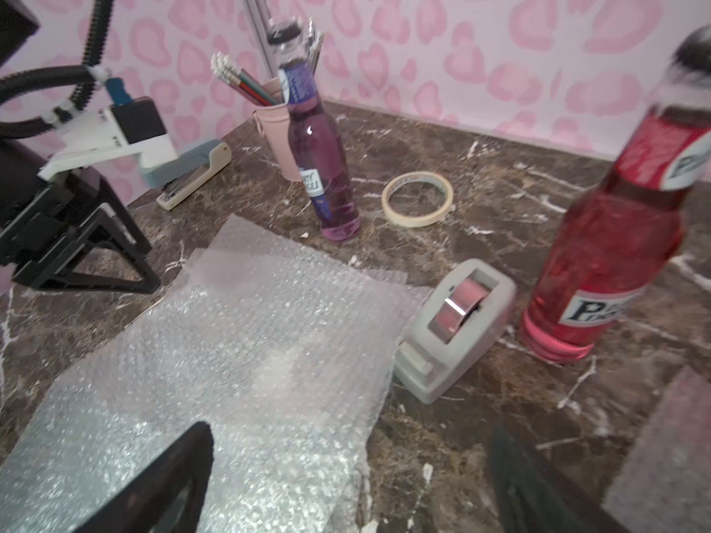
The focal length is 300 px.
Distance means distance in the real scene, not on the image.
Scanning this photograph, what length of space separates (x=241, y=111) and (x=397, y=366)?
69.9cm

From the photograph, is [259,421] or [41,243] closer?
[41,243]

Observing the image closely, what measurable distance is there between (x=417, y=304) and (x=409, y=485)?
138mm

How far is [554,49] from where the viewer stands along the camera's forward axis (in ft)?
1.237

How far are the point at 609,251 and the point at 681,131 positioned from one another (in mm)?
59

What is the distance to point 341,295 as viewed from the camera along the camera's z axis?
1.095 feet

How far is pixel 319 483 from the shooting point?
0.775 ft

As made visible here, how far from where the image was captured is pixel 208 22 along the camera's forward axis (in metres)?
0.594

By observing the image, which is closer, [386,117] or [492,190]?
[492,190]

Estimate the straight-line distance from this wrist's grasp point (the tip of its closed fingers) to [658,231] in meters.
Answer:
0.174

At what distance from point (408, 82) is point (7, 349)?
2.330ft

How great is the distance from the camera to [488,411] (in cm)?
24.5

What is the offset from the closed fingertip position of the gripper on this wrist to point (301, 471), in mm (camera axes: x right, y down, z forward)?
(-43, 106, 148)

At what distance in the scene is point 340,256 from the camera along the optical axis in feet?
1.226

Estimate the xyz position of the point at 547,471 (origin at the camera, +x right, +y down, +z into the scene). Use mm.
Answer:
(46, 46, 73)

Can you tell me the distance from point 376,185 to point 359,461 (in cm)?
32.7

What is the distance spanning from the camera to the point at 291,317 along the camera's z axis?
334mm

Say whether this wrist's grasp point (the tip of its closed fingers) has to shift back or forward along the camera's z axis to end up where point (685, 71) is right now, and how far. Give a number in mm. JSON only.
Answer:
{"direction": "forward", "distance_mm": 18}

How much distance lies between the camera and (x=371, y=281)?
0.326 meters

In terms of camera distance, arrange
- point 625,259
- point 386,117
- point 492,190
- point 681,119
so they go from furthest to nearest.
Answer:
point 386,117 > point 492,190 > point 625,259 > point 681,119

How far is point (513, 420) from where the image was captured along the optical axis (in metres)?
0.238

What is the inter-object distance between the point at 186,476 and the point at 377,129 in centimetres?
53.5

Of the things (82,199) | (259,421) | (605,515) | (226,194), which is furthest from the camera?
(226,194)

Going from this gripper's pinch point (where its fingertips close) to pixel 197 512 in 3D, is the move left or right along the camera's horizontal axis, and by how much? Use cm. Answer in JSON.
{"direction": "left", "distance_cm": 4.4}

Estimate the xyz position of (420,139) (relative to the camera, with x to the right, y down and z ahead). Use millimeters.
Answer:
(104, -191, 485)

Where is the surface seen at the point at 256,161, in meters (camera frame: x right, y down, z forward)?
(-0.185, -0.182, 0.548)

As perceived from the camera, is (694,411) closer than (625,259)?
No
